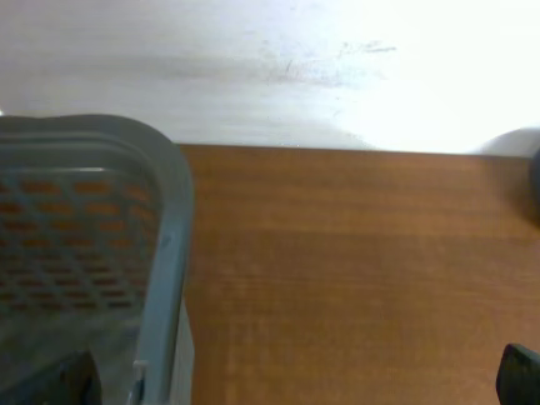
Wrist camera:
Quick one: fingertip distance to the grey basket at pixel x=45, y=200, in m?
About 0.267 m.
